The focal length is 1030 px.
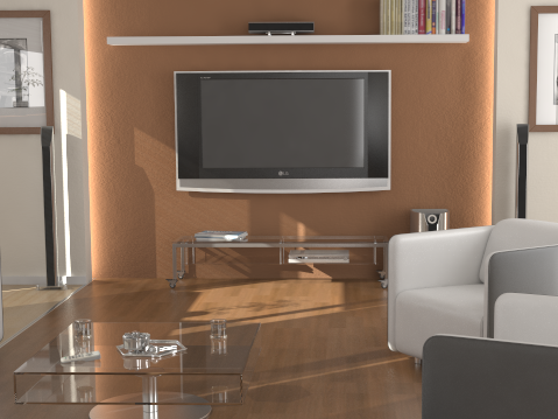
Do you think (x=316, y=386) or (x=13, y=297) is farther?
(x=13, y=297)

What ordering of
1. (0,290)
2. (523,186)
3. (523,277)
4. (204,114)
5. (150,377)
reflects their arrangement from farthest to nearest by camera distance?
(204,114), (523,186), (0,290), (523,277), (150,377)

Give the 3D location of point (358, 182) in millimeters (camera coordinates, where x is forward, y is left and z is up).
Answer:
(7659, -589, 198)

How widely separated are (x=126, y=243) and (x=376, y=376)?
131 inches

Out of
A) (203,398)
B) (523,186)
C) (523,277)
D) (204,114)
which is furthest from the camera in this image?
(204,114)

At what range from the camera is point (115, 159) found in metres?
7.83

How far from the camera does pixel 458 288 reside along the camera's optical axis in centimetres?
530

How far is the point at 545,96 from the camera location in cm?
733

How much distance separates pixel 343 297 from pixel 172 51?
7.37ft

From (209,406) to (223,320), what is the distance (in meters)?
0.38

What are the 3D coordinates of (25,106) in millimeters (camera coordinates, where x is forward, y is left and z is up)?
(7572, 1840, 743)

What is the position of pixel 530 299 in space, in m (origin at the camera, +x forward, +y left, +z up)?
(3.62, -0.89, -0.32)

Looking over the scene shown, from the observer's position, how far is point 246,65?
770cm

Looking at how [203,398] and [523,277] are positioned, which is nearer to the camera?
[203,398]

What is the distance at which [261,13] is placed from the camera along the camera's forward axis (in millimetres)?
7645

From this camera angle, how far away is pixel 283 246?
7.38 meters

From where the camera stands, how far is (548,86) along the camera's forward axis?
7.32m

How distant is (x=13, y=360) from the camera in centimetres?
547

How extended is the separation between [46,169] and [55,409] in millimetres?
3100

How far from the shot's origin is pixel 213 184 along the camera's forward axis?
773cm

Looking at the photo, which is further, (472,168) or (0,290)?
(472,168)

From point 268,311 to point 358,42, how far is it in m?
2.14

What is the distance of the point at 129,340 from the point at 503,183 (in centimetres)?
389
